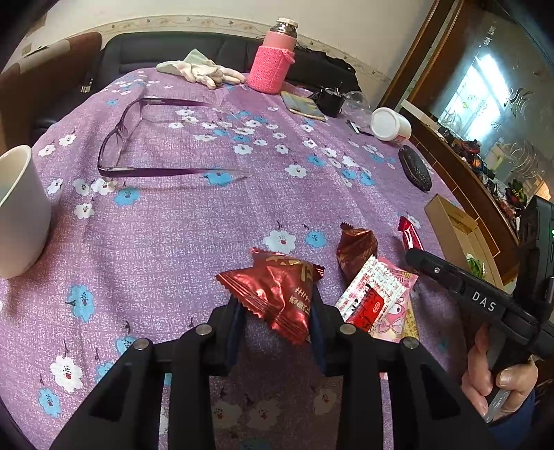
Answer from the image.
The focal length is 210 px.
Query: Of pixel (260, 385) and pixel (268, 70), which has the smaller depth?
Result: pixel (260, 385)
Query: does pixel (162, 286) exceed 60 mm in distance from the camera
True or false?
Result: True
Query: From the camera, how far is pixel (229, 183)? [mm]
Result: 187
